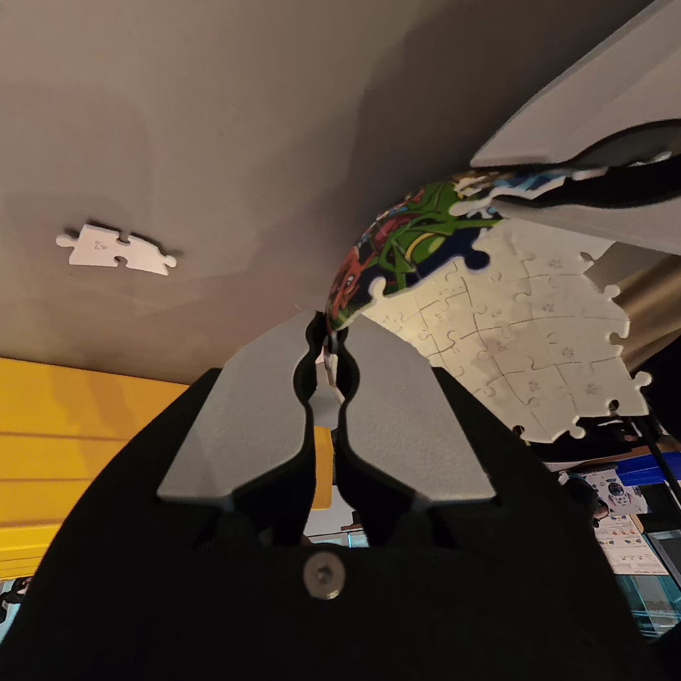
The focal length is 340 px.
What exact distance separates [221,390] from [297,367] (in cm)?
2.1

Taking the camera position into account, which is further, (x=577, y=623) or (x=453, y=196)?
(x=453, y=196)

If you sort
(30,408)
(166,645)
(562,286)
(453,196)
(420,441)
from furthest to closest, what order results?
(30,408)
(562,286)
(453,196)
(420,441)
(166,645)

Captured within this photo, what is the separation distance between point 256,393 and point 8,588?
10.000 ft

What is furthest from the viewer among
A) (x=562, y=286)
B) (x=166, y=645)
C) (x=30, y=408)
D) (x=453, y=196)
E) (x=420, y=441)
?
(x=30, y=408)

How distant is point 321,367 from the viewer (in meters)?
0.282

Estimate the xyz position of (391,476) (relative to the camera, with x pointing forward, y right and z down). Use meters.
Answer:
(0.067, 0.010, 0.026)

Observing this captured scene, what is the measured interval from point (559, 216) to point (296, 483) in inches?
3.63

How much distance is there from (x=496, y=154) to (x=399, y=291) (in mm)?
45

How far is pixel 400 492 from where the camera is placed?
2.54 inches

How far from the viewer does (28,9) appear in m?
0.083

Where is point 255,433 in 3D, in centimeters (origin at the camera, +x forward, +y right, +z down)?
(7.5, -1.9, 2.1)

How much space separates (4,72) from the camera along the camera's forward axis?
92mm

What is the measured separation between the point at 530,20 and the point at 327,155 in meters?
0.070

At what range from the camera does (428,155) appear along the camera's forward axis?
0.438 feet

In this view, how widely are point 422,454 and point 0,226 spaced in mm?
182

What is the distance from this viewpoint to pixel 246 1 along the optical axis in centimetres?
8.8

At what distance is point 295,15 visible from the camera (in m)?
0.092

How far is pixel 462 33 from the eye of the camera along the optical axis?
10.2cm

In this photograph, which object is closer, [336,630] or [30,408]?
[336,630]

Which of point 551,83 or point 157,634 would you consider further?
point 551,83

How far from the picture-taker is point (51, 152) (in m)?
0.112

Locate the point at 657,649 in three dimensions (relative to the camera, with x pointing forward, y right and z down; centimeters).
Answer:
(26.4, 23.2, 22.8)
